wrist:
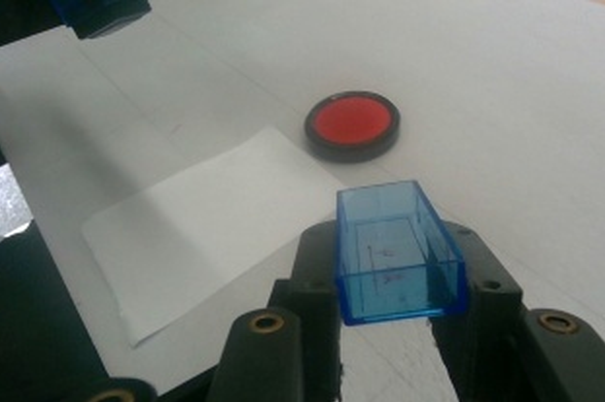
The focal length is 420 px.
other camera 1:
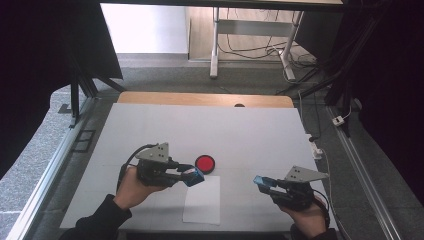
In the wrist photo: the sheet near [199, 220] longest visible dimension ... 6 in
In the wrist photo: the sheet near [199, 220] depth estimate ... 11 in
